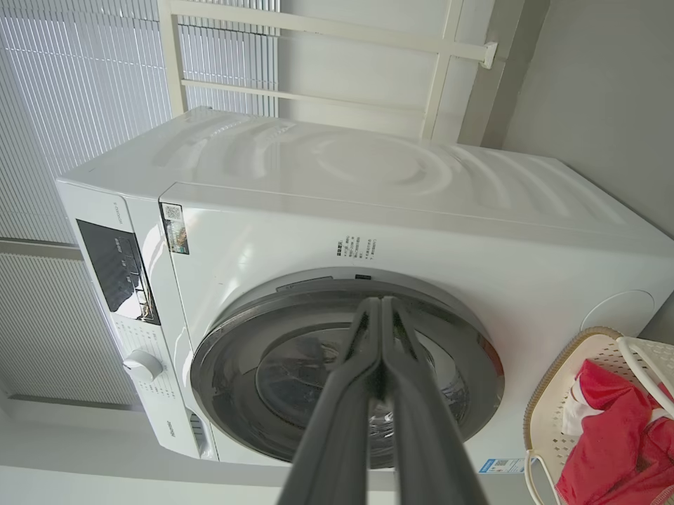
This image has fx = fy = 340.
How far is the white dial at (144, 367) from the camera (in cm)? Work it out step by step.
Physical span: about 5.0 cm
Opposite edges: (131, 353), (154, 378)
Apparent span = sqrt((154 - 131)^2 + (378 - 353)^2) = 34 px
Distance = focal length * physical span / apparent span = 340 * 5.0 / 34 = 50.0 cm
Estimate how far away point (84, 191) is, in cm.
37.2
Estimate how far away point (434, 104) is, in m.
1.11
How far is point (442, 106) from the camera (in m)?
1.13
